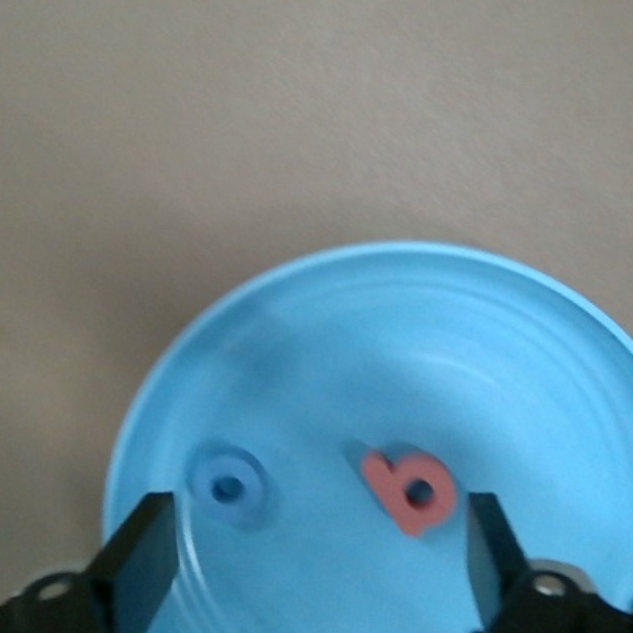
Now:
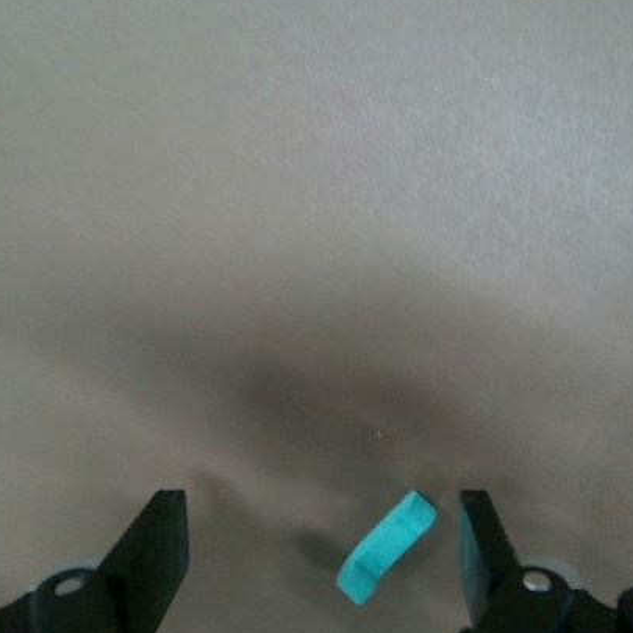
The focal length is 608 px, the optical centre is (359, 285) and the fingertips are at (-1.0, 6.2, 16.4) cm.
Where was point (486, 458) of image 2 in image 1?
[29, 307]
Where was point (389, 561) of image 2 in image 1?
out of view
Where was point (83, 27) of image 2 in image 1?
out of view
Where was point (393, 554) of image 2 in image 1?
out of view
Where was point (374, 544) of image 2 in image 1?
out of view
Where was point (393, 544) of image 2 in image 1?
out of view
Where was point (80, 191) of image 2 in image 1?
out of view
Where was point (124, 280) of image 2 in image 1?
out of view
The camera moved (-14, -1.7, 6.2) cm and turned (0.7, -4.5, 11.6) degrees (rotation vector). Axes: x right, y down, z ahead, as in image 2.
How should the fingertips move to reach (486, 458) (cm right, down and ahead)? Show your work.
Same point in image 1: (29, 307)
Lens distortion: small
Corrected for the turn = (29, 307) rotated by (-0.7, 4.5, -11.6) degrees = (99, 372)
Disparity in x = 99 - 486 = -387 px
Pixels from centre = 99 - 359 = -260 px
Depth = (focal length * move right - pixels from centre * move ahead) / disparity = (608 * (-14) - (-260) * 6.2) / (-387) = (-8512 - (-1612)) / (-387) = -6900 / (-387) = 17.8 cm
Right of the camera = (x - centre x) * depth / focal length = (486 - 359) * 17.8 / 608 = 3.7 cm
Down from the camera = (y - centre y) * depth / focal length = (458 - 285) * 17.8 / 608 = 5.1 cm
Offset = (right, down, depth) - fingertips = (3.7, 5.1, 17.8) - (-1.0, 6.2, 16.4) = (4.7, -1.1, 1.4) cm
Between the fingers? maybe
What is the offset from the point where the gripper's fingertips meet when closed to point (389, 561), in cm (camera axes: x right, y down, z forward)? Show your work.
Same point in image 1: out of view, so can't triangulate
Estimated depth ≈ 16.6 cm
Right of the camera = (x - centre x) * depth / focal length = (389 - 359) * 16.6 / 608 = 0.8 cm
Down from the camera = (y - centre y) * depth / focal length = (561 - 285) * 16.6 / 608 = 7.5 cm
Offset = (right, down, depth) - fingertips = (0.8, 7.5, 16.6) - (-1.0, 6.2, 16.4) = (1.8, 1.3, 0.2) cm
Between the fingers? maybe
